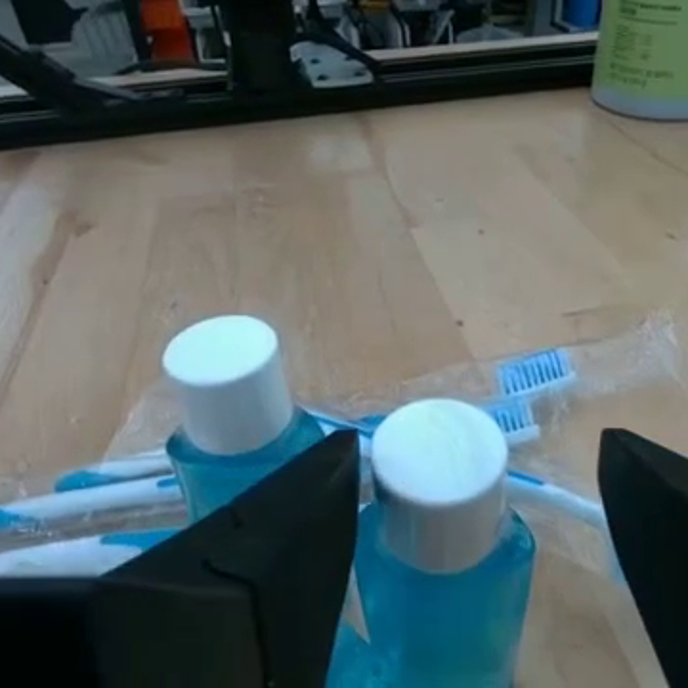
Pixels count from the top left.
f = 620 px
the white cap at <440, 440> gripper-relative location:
0.7 cm left, 0.5 cm up and 0.5 cm back
